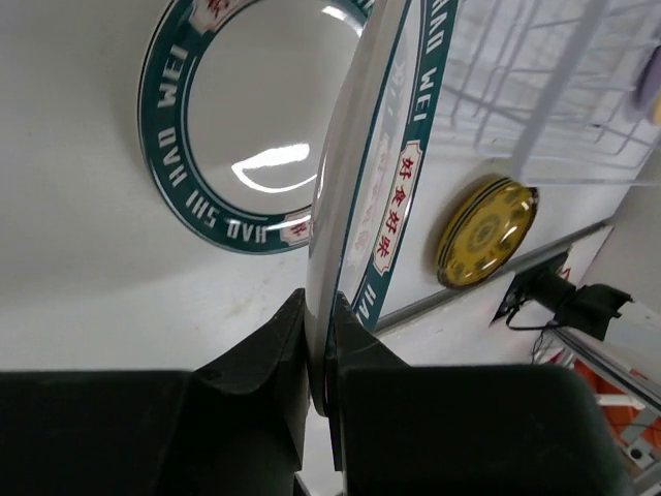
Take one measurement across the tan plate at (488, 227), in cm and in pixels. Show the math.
Physical span ≈ 14.2 cm
Opposite edges: (451, 287), (515, 182)
Span in pixels = √((515 - 451)² + (287 - 182)²) = 123 px
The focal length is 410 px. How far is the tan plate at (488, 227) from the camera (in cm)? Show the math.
Depth = focal length × physical span / span in pixels = 410 × 14.2 / 123 = 47.3 cm
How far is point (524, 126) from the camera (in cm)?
43.2
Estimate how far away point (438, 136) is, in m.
0.355
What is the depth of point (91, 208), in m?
0.213
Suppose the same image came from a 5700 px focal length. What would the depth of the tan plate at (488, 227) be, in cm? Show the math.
Depth = focal length × physical span / span in pixels = 5700 × 14.2 / 123 = 658.0 cm
